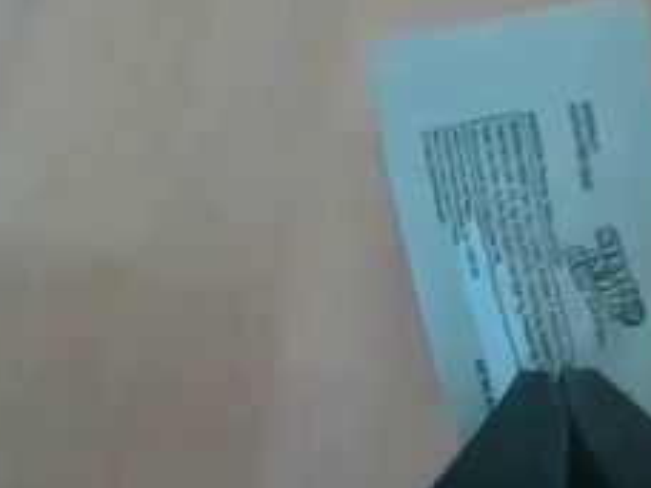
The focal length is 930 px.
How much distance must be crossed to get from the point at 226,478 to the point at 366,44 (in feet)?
0.213

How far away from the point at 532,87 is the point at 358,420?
5.1cm

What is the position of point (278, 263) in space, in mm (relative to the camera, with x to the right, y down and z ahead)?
(-6, 3, 132)

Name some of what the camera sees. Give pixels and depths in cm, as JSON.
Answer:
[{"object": "pale sachet", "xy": [549, 195], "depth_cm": 11.6}]

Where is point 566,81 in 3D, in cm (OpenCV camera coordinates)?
(3.1, -2.1, 11.8)

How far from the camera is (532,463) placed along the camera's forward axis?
3.00 inches

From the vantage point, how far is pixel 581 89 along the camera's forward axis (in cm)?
11.8

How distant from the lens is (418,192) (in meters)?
0.119

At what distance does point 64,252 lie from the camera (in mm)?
133

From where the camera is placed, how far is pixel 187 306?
131 mm

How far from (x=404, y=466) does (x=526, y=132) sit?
4.8 centimetres

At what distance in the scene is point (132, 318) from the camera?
0.429 feet

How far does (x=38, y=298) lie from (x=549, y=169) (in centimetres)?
7.1

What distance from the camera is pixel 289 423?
0.419ft

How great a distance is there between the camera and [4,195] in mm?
135
